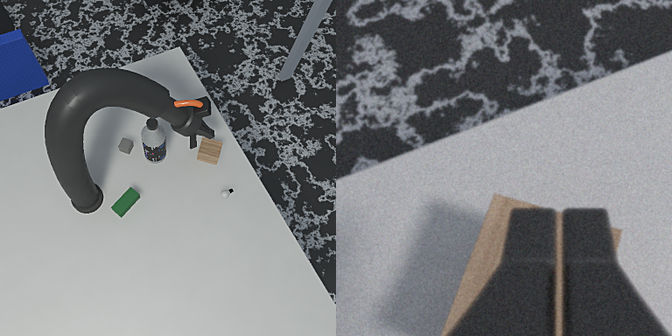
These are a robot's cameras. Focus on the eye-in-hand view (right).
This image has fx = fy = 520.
* **the point at (513, 116) camera range:** 0.3 m
* **lens-to-point at (648, 5) distance:** 1.4 m
* **the point at (628, 155) z distance from camera:** 0.3 m
* **the point at (579, 66) depth from viewpoint:** 1.3 m
* **the point at (370, 47) distance from lens:** 1.4 m
